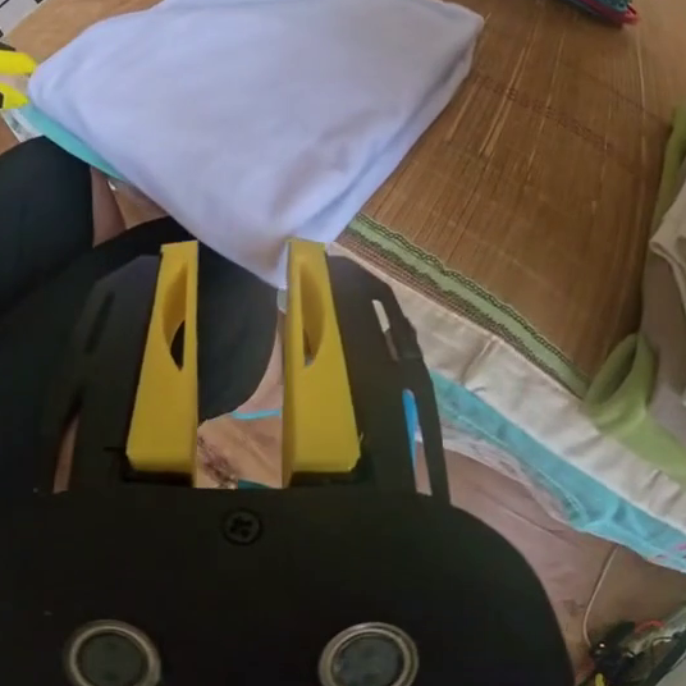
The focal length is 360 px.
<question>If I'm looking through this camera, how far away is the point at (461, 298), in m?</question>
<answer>0.233 m</answer>
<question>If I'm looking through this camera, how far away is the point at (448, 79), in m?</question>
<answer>0.247 m</answer>
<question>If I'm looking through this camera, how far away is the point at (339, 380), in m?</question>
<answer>0.081 m</answer>
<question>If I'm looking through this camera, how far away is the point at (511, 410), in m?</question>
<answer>0.227 m</answer>
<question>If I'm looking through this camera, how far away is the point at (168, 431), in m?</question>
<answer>0.064 m</answer>
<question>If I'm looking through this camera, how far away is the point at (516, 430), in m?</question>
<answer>0.235 m</answer>
